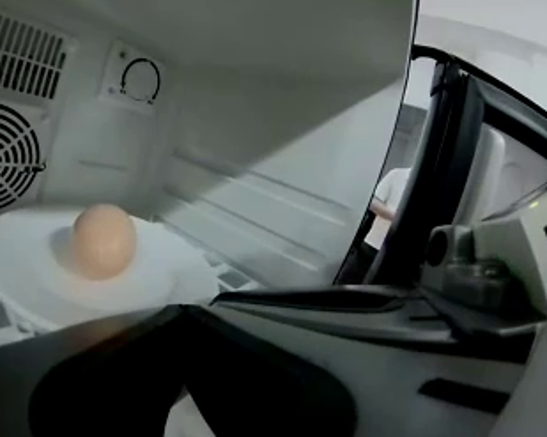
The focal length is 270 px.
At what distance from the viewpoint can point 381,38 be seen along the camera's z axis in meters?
0.135

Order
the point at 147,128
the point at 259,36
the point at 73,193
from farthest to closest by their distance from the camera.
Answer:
the point at 147,128 > the point at 73,193 > the point at 259,36

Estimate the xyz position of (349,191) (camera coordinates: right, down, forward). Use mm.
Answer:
(57, -19, 206)

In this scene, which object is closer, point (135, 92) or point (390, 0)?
point (390, 0)

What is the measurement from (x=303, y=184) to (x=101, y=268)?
156 mm

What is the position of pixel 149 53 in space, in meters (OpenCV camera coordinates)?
(-0.104, -0.150, 0.194)

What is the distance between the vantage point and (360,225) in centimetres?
20.8

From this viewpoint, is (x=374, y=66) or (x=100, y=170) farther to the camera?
(x=100, y=170)

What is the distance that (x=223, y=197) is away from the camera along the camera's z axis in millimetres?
239

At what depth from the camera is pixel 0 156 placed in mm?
111

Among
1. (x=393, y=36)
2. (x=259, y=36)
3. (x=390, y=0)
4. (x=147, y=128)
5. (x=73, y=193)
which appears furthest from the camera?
(x=147, y=128)

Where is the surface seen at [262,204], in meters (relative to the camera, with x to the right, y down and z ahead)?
(-0.009, -0.012, 0.227)

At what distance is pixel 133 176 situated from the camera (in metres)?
0.240

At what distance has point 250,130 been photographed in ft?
0.734

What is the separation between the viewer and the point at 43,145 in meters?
0.141

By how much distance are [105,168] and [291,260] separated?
183 mm

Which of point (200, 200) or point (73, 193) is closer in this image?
point (73, 193)

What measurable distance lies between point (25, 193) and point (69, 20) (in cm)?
13.7

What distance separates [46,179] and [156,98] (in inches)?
5.14

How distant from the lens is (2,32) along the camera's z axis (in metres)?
0.082

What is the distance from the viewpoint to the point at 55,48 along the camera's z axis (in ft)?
0.393

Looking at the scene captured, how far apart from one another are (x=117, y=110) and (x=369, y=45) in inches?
7.89

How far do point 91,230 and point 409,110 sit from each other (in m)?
0.226
